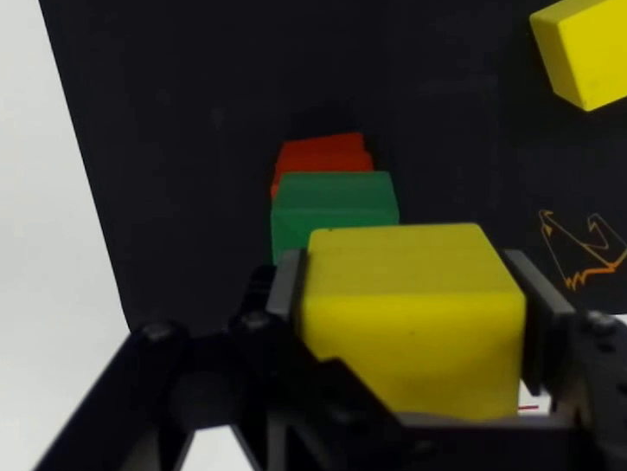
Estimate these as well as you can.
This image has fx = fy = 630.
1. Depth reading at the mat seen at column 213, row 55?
roughly 14.9 inches
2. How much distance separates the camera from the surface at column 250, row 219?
roughly 16.7 inches
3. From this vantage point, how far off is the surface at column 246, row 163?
roughly 16.0 inches
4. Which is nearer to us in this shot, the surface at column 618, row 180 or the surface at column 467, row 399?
the surface at column 467, row 399
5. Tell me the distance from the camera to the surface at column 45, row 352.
roughly 19.1 inches
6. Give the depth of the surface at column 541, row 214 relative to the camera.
roughly 16.2 inches
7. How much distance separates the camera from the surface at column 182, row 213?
roughly 16.7 inches
